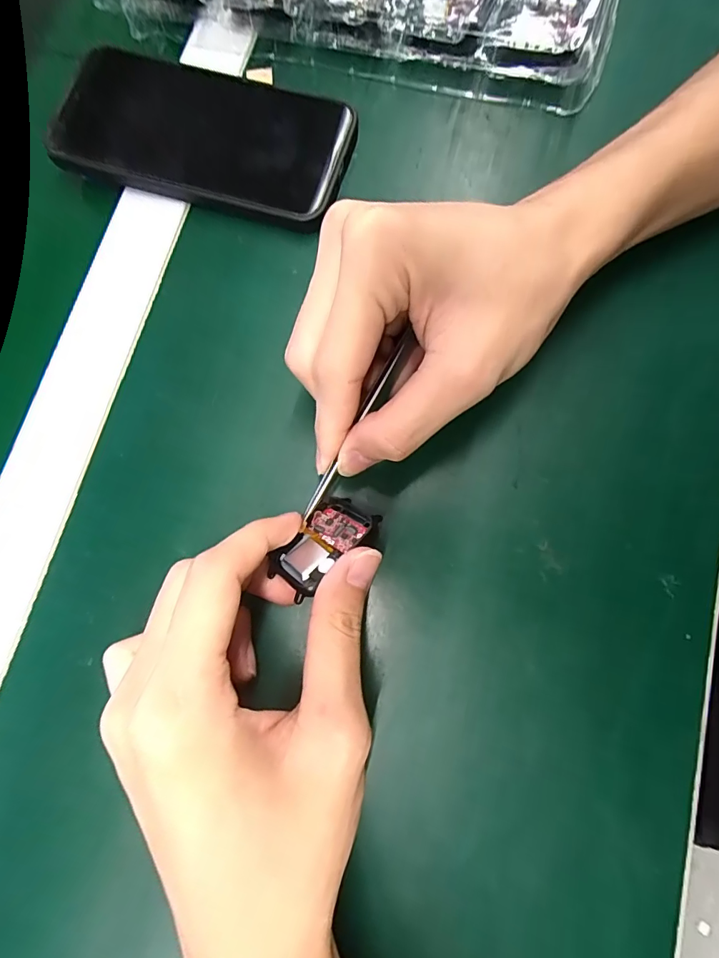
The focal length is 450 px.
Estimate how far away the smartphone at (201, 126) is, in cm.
24.7
